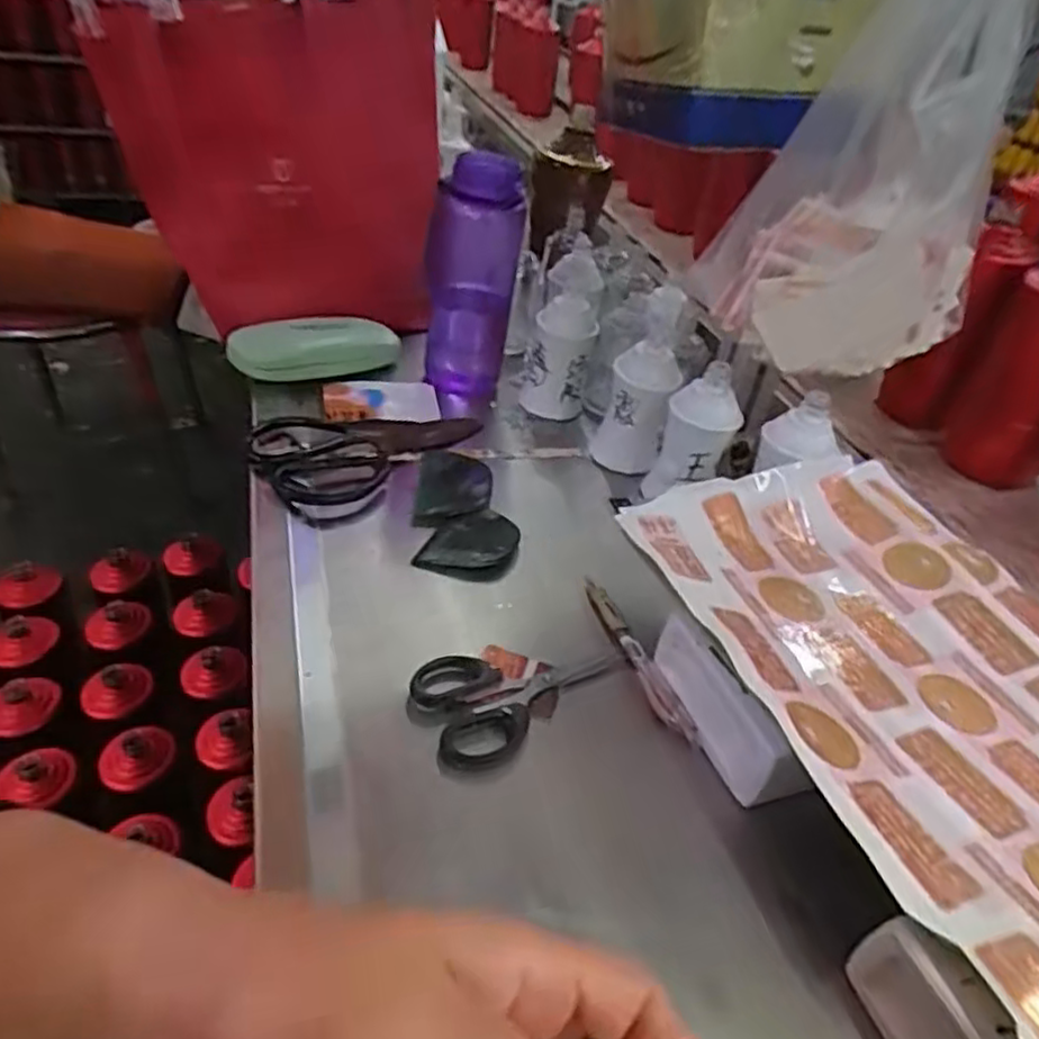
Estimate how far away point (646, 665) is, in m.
0.467
